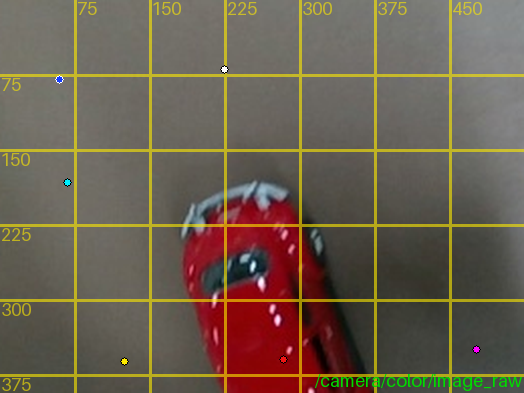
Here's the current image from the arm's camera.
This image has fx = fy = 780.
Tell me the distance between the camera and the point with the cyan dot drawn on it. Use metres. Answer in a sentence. I'd say 0.300m.
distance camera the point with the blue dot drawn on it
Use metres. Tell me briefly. Roughly 0.295m.
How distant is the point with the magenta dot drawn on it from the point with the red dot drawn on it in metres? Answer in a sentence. I get 0.073m.
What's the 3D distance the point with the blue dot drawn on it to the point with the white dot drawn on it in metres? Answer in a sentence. It comes to 0.060m.
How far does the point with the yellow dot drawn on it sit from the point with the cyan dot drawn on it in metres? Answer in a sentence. It comes to 0.070m.
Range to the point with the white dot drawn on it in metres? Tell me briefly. Close to 0.281m.
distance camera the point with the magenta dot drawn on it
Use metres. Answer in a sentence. I'd say 0.273m.
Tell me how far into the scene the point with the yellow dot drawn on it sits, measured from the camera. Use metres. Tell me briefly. About 0.305m from the camera.
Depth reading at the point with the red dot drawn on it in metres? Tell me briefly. Roughly 0.251m from the viewpoint.
